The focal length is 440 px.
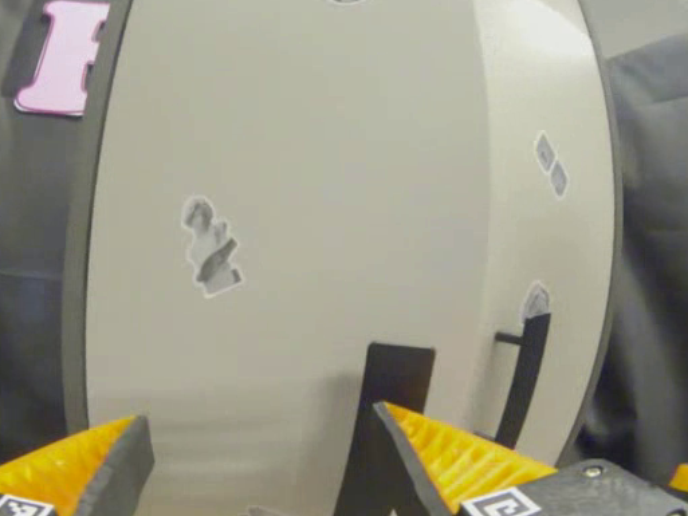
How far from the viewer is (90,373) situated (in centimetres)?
28.4

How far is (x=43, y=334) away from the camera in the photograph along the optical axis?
679 millimetres

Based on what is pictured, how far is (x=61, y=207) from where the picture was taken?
0.703 metres

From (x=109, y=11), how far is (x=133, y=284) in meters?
0.272

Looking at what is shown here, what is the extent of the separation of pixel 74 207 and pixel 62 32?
78.8 cm

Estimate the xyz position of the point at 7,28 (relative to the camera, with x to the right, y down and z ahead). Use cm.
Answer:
(-76.0, -58.9, 62.2)

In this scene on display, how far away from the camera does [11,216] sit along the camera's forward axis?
0.654 metres

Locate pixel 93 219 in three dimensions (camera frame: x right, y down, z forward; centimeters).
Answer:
(-18.7, -2.9, 28.1)

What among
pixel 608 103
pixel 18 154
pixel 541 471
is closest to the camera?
pixel 541 471

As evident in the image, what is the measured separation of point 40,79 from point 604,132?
102.9 centimetres

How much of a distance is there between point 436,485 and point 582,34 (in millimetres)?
577

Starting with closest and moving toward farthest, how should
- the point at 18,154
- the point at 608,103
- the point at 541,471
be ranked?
the point at 541,471, the point at 608,103, the point at 18,154

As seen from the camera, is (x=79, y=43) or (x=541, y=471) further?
(x=79, y=43)

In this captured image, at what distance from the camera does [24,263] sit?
66.6 cm

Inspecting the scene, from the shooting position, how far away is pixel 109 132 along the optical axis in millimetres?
276

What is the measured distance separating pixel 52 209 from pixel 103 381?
1.985 ft

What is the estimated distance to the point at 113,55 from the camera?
0.272 metres

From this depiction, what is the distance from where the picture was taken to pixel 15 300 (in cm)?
65.4

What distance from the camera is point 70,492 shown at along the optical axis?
0.082 meters

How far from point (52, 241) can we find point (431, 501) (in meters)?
0.845

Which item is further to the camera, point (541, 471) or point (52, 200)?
point (52, 200)

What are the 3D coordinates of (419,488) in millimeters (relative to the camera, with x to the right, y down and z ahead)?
(23, 70, 99)
